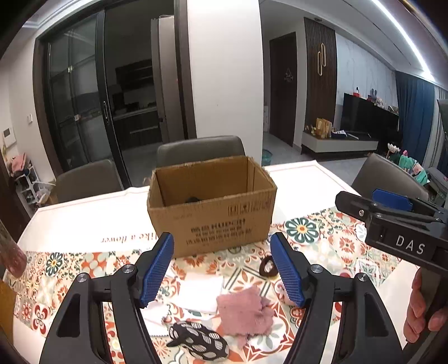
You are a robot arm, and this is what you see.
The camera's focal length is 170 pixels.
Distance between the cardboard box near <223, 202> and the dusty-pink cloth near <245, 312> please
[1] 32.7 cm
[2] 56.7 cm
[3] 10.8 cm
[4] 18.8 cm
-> [4] 18.8 cm
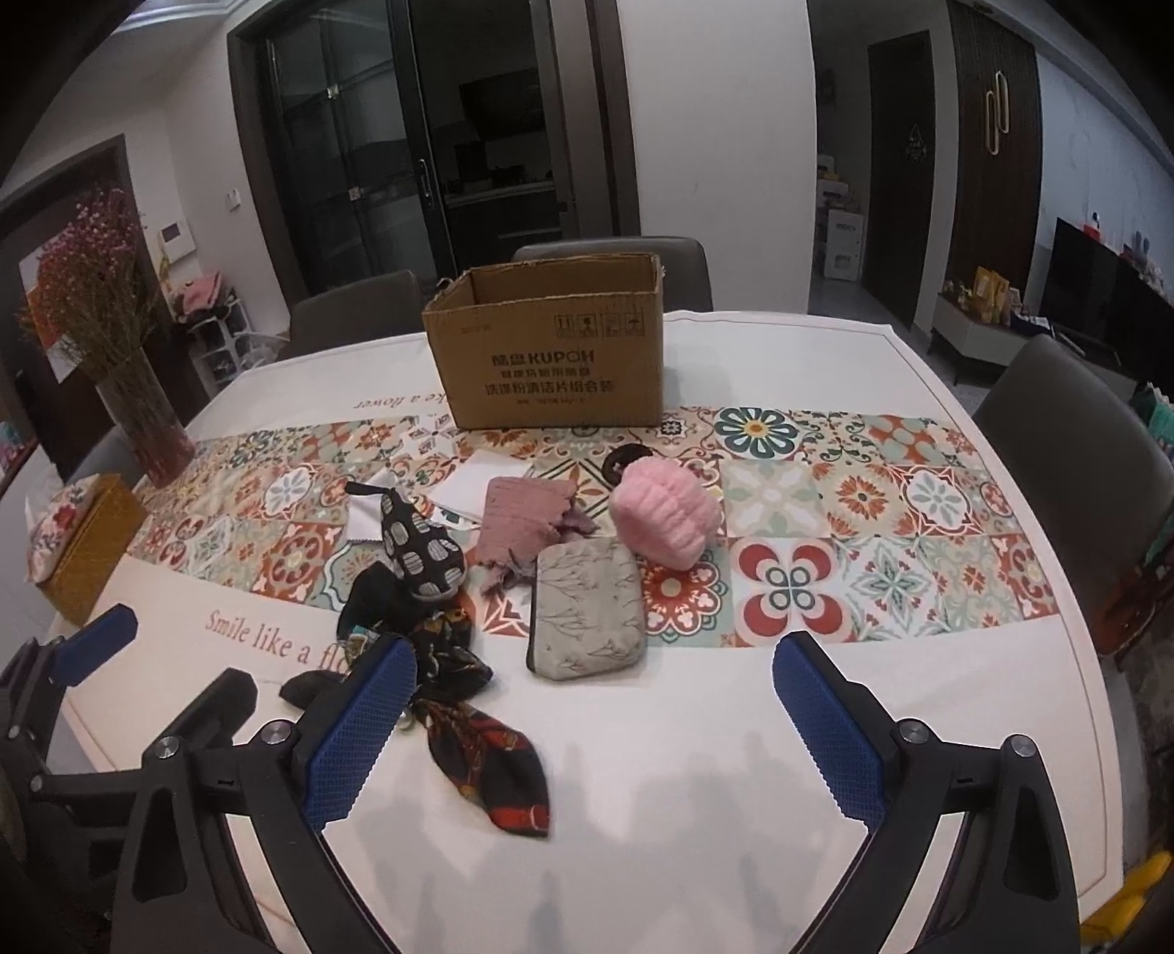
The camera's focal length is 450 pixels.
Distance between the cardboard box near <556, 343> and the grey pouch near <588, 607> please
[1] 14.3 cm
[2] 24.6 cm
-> [2] 24.6 cm
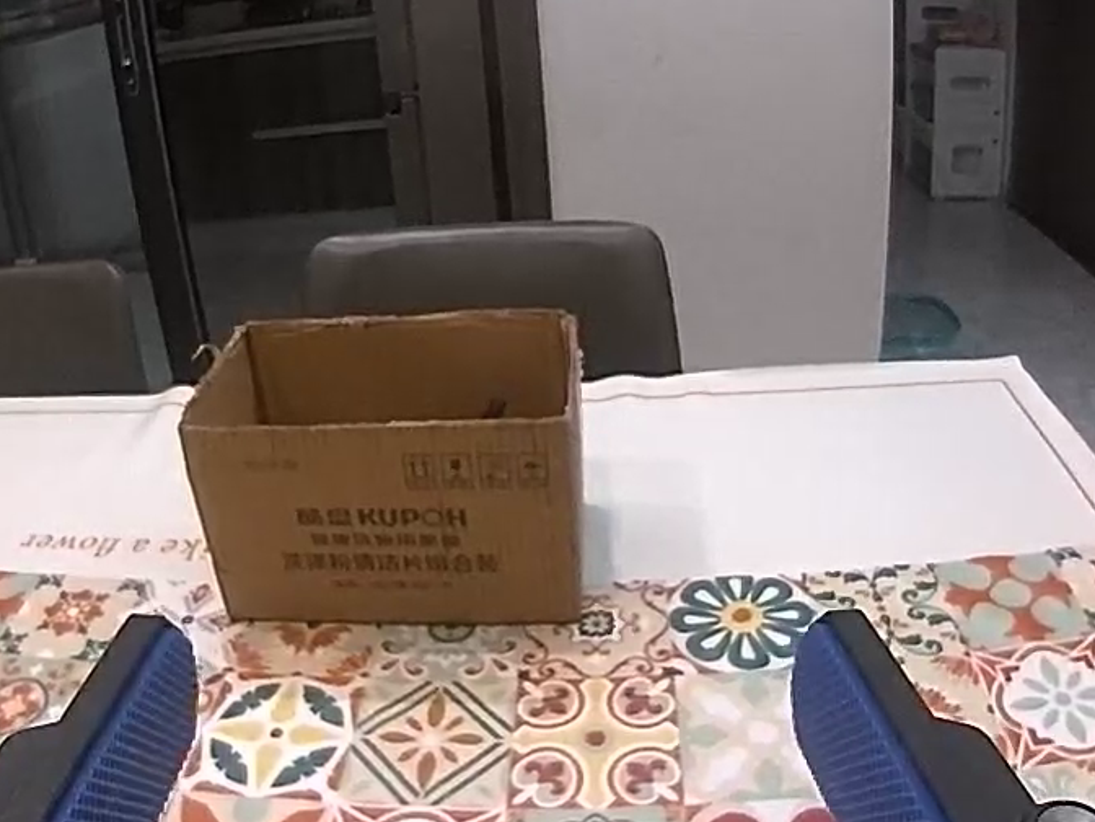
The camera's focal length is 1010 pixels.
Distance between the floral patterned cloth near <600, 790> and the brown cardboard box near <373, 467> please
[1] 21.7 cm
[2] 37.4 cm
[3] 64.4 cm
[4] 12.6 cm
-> [1] 21.7 cm
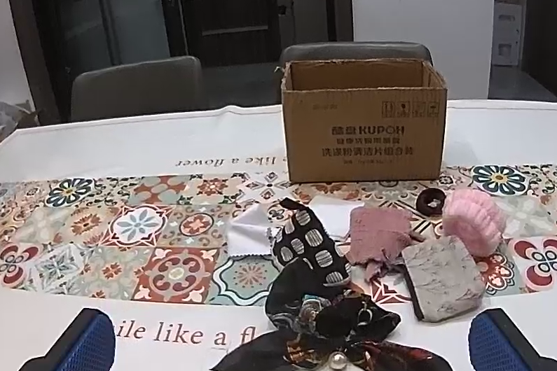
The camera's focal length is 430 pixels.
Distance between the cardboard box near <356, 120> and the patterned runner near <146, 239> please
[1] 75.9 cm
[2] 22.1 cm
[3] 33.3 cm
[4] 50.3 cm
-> [3] 33.3 cm
